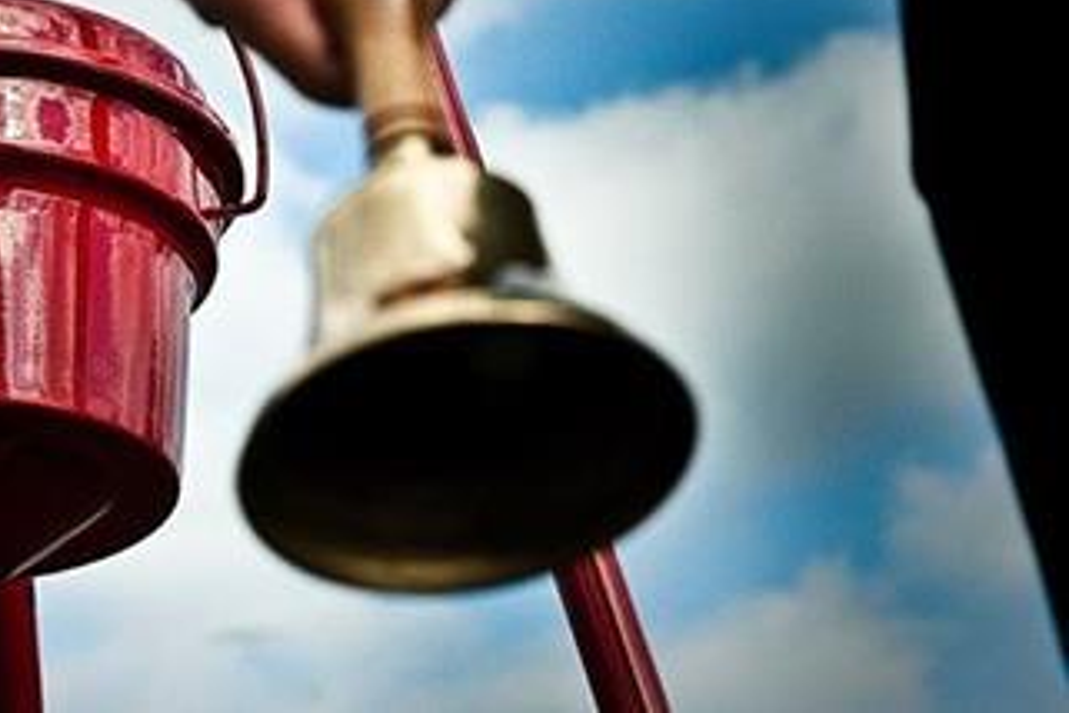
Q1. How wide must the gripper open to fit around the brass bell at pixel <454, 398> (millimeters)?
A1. 105 mm.

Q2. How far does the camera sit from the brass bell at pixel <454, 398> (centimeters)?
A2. 94.0 cm.

